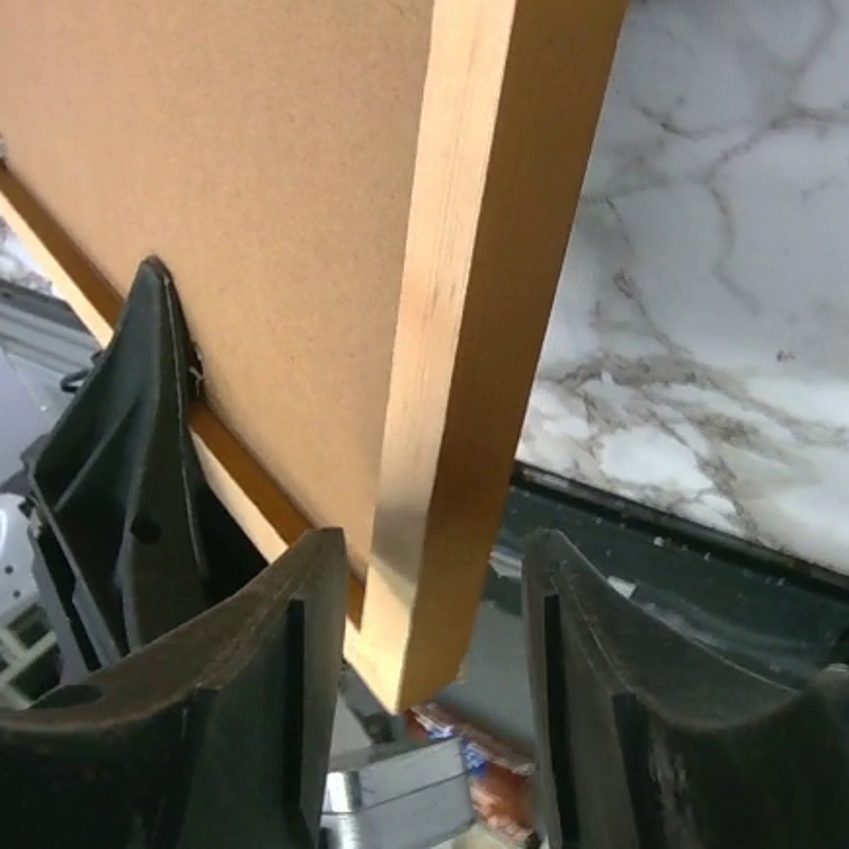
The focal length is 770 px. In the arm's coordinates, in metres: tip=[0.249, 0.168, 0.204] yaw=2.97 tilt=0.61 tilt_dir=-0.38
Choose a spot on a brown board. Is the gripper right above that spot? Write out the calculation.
Brown board: at (342, 147)
Where the gripper would land: (436, 540)
Error right in the image ≈ -0.041 m
Error up in the image ≈ 0.058 m
Image right, in the arm's axes = (cos(yaw), sin(yaw)) = (cos(2.97), sin(2.97)) = (-0.985, 0.171)
Image up, in the arm's axes = (-sin(yaw), cos(yaw)) = (-0.171, -0.985)
Move = error right * image right + error up * image up = -0.041 * (-0.985, 0.171) + 0.058 * (-0.171, -0.985) = (0.030, -0.064) m
Goal = tip + move = (0.249, 0.168) + (0.030, -0.064) = (0.279, 0.104) m
Length of the move = sqrt(0.030^2 + (-0.064)^2) = 0.071 m
Lined up (within 0.02 m)? 0.071 >= 0.02, so no
